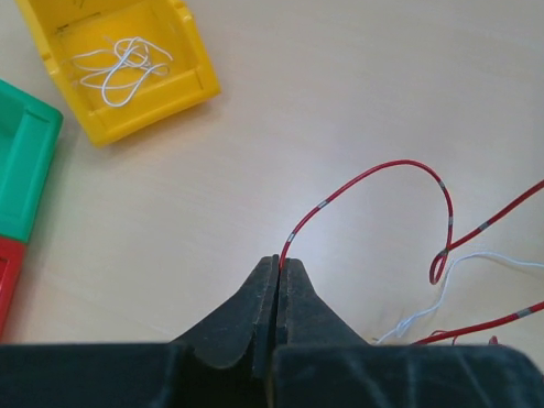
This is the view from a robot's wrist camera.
Estimate how far from the lens the spot at pixel <374, 53> is. (in inches) A rough figure will do. Leave out the unit.
17

Estimate how far from the lens the spot at pixel <129, 142> is. (in inches) A rough figure will do. Leave out the unit.
16

Estimate how far from the lens the spot at pixel <225, 44> is. (in inches) A rough figure will do. Leave out the unit.
18

Estimate how far from the lens the spot at pixel <221, 344> is. (in inches) A rough figure will do. Leave out the unit.
3

Estimate how far from the lens the spot at pixel <29, 246> is. (in inches) A rough figure will do. Leave out the unit.
14

